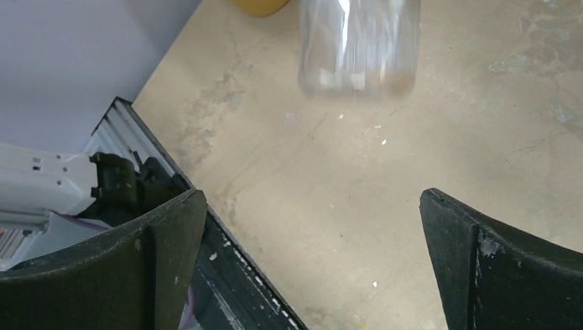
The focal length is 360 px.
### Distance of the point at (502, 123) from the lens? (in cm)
37 centimeters

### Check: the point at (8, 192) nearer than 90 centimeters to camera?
Yes

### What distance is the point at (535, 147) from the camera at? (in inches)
14 inches

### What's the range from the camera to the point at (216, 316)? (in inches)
20 inches

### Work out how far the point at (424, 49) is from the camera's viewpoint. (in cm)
43 centimeters

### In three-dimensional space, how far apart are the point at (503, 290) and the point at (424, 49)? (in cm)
41 centimeters

